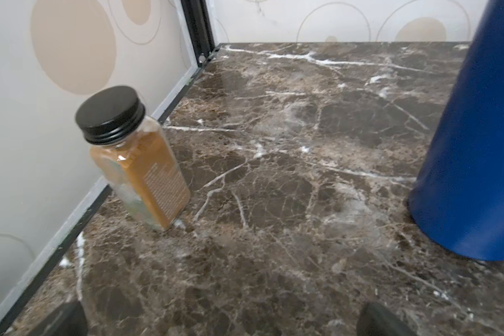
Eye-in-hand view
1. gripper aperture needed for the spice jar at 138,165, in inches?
2.0 in.
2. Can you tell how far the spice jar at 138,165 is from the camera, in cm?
19.2 cm.
